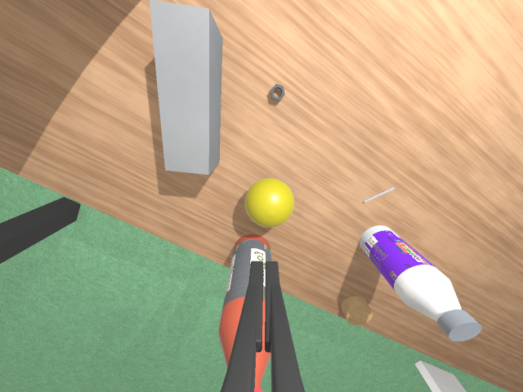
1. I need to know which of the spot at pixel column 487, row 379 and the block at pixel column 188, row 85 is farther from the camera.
Of the spot at pixel column 487, row 379 and the block at pixel column 188, row 85, the one sitting further away is the spot at pixel column 487, row 379.
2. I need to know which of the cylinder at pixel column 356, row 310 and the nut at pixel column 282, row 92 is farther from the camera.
Of the cylinder at pixel column 356, row 310 and the nut at pixel column 282, row 92, the one sitting further away is the cylinder.
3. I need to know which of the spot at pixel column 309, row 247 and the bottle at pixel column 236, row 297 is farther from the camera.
Of the spot at pixel column 309, row 247 and the bottle at pixel column 236, row 297, the one sitting further away is the spot at pixel column 309, row 247.
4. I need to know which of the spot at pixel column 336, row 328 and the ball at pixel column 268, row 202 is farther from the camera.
Of the spot at pixel column 336, row 328 and the ball at pixel column 268, row 202, the one sitting further away is the spot at pixel column 336, row 328.
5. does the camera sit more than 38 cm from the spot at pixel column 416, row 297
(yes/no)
No
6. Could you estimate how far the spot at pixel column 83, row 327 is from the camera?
The distance between the lens and the spot at pixel column 83, row 327 is 167.3 cm.
